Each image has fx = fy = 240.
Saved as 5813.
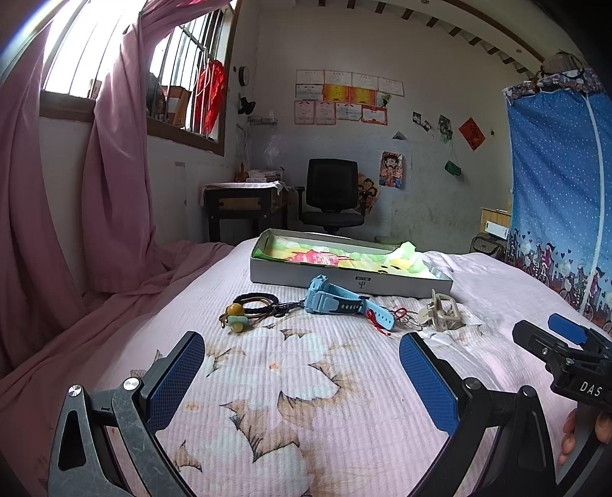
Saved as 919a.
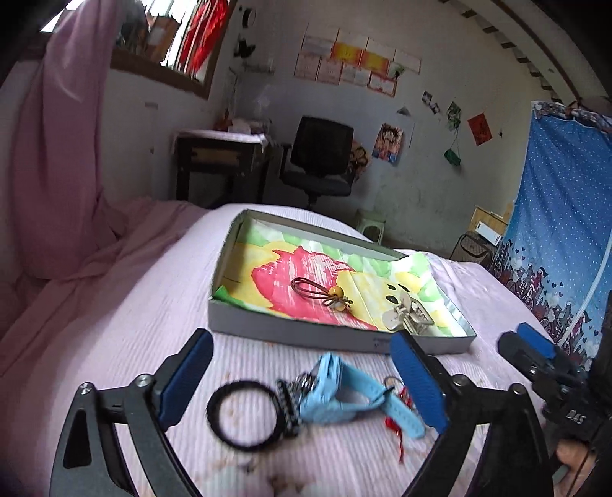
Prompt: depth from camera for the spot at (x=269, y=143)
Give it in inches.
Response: 53.1

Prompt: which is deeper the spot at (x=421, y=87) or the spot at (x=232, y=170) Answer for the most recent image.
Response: spot at (x=421, y=87)

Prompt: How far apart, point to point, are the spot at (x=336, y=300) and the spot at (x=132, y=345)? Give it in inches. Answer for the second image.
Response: 8.5

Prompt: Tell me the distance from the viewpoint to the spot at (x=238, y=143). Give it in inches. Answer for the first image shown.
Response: 65.9

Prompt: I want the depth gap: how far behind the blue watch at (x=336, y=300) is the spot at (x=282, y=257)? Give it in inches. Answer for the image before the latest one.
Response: 7.9

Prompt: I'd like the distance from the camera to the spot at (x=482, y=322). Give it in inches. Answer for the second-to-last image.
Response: 10.3

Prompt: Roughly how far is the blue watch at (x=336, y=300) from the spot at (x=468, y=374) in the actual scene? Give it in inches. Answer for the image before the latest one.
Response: 6.4

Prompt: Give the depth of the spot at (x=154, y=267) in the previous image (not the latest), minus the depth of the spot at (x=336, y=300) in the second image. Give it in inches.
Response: 15.3

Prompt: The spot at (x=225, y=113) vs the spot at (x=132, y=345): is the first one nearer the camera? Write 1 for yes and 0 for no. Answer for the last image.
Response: 0

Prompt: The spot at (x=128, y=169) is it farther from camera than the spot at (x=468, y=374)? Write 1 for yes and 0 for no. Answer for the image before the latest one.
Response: 1

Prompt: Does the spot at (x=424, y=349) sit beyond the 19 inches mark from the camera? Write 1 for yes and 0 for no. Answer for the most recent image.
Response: 0

